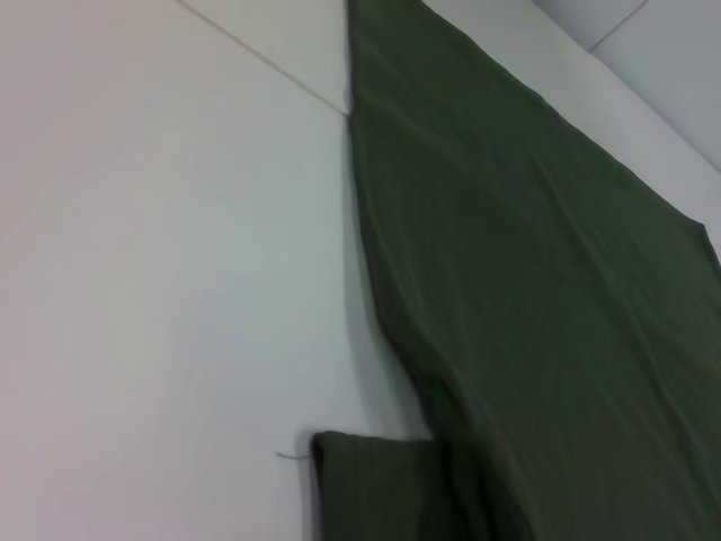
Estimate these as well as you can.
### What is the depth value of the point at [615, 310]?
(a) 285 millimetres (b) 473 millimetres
(b) 473 millimetres

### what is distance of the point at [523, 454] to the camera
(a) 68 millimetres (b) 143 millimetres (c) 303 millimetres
(c) 303 millimetres

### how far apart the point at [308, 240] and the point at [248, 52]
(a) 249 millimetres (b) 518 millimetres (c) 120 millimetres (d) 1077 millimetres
(c) 120 millimetres

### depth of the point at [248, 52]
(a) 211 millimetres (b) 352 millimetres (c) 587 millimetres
(b) 352 millimetres

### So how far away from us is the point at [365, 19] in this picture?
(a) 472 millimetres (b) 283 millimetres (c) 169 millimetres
(a) 472 millimetres

